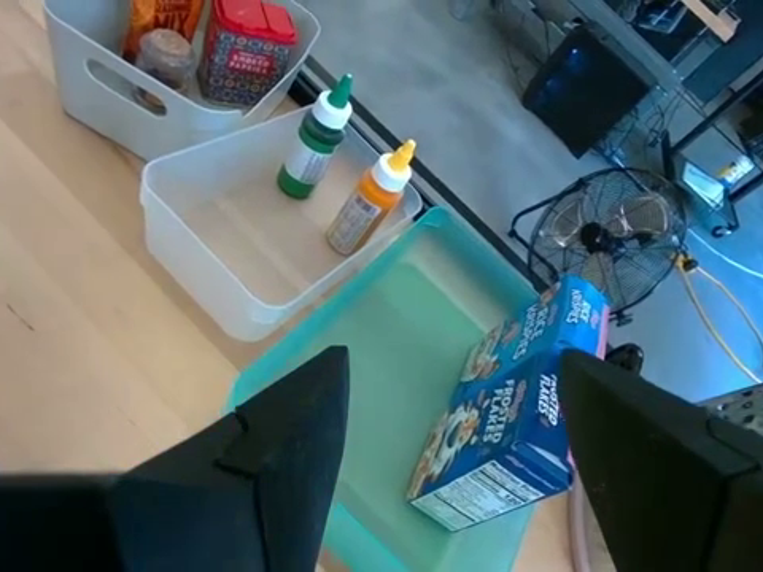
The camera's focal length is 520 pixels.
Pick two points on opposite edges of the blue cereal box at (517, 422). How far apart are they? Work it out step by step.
Real span ≈ 18.6 cm
Endpoints: (466, 527), (586, 283)
Span in the image = √((586 - 466)² + (527 - 283)²) = 272 px
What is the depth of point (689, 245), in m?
2.83
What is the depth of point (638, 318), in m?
2.21
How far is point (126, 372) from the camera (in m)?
0.31
